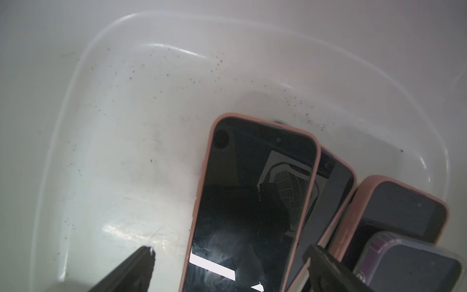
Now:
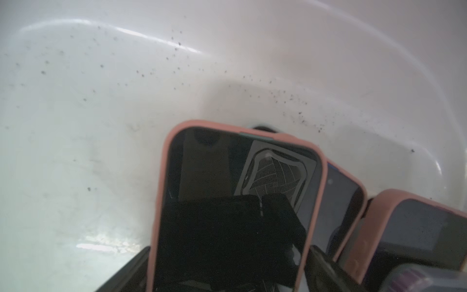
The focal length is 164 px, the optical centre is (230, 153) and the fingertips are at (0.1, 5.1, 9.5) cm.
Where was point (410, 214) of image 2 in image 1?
[389, 194]
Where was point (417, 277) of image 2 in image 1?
[390, 238]
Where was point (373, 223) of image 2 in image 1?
[360, 198]
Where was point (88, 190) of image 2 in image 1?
[150, 161]
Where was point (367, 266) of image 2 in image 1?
[354, 231]
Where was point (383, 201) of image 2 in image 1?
[368, 182]
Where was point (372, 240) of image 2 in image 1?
[358, 211]
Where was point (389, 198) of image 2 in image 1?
[373, 180]
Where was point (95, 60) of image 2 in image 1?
[164, 71]
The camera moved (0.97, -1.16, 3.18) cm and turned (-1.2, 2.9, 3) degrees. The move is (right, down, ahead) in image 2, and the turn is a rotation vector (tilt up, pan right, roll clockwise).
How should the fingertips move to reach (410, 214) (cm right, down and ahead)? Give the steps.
Match in image 1: (389, 194)
Lens distortion: small
With the camera's turn undone = (389, 194) rotated by (1.2, -2.9, -3) degrees = (375, 181)
Disparity in x = 375 − 410 = -35 px
Pixels from centre = 375 − 230 = 145 px
Depth = (focal length × move right − pixels from centre × move ahead) ÷ disparity = (164 × 0.97 − 145 × 3.18) ÷ (-35) = (159.08 − 461.1) ÷ (-35) = -302.02 ÷ (-35) = 8.6 cm
Right of the camera ≈ 9.5 cm
Down from the camera ≈ 3.0 cm
From the fingertips = (right, down, depth) − fingertips = (9.5, 3.0, 8.6) − (0.1, 5.1, 9.5) = (9.4, -2.1, -0.9) cm
Would the fingertips close on that exact spot? no
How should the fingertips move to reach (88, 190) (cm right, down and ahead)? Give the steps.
Match in image 1: (150, 161)
Lens distortion: small
With the camera's turn undone = (150, 161) rotated by (1.2, -2.9, -3) degrees = (140, 162)
Disparity in x = 140 − 88 = 52 px
Pixels from centre = 140 − 230 = -90 px
Depth = (focal length × move right − pixels from centre × move ahead) ÷ disparity = (164 × 0.97 − (-90) × 3.18) ÷ 52 = (159.08 − (-286.2)) ÷ 52 = 445.28 ÷ 52 = 8.6 cm
Right of the camera ≈ -7.5 cm
Down from the camera ≈ 1.8 cm
From the fingertips = (right, down, depth) − fingertips = (-7.5, 1.8, 8.6) − (0.1, 5.1, 9.5) = (-7.6, -3.3, -0.9) cm
Would the fingertips close on that exact spot? no
